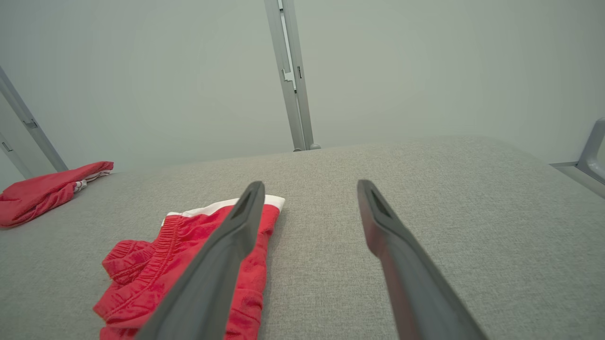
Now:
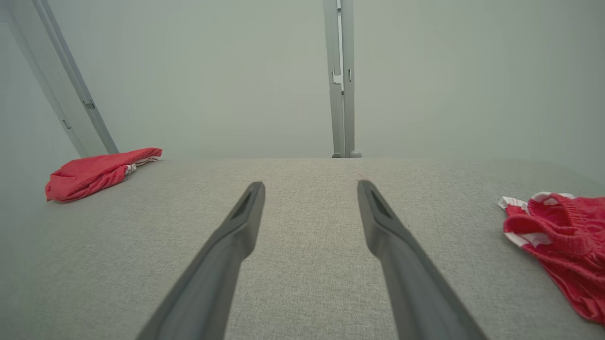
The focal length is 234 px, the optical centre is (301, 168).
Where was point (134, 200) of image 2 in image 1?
[84, 215]
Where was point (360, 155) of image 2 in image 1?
[319, 147]
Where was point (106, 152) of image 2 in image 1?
[53, 169]
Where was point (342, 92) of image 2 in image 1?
[295, 91]
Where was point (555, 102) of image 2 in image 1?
[485, 82]
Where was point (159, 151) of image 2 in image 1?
[110, 164]
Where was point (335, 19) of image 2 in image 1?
[279, 19]
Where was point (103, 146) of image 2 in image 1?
[50, 163]
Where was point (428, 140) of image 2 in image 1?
[379, 127]
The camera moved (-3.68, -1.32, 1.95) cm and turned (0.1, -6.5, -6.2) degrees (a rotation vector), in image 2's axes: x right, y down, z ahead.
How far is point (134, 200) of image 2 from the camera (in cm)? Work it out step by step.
Same point in image 1: (84, 215)
Lens distortion: too large to triangulate
Depth ≈ 41.2 cm
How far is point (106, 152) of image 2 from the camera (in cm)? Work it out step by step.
Same point in image 1: (53, 169)
Lens distortion: too large to triangulate
Depth ≈ 102.9 cm
